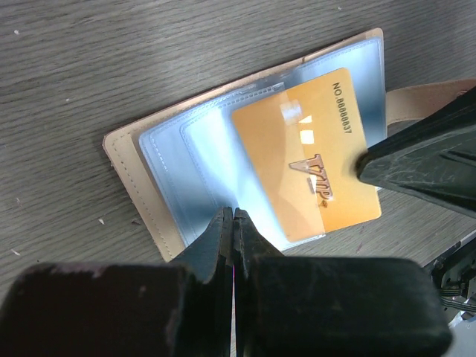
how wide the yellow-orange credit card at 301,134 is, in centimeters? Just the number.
5.2

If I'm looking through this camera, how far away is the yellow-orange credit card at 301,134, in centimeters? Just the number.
13.5

